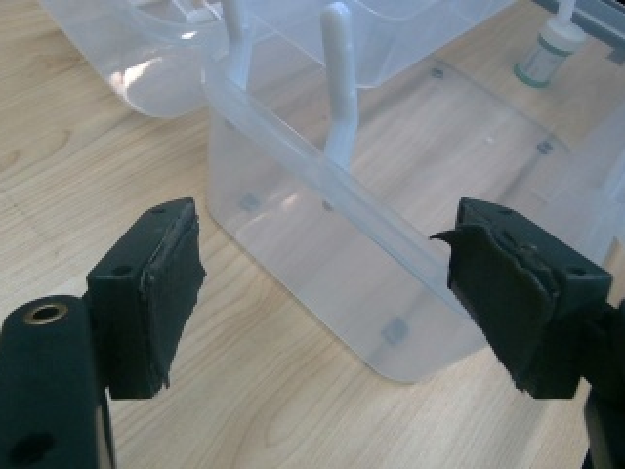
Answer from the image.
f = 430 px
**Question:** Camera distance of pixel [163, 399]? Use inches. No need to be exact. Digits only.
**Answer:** 8

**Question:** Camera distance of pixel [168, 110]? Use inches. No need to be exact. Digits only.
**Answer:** 11

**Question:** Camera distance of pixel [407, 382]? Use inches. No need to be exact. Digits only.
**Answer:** 9

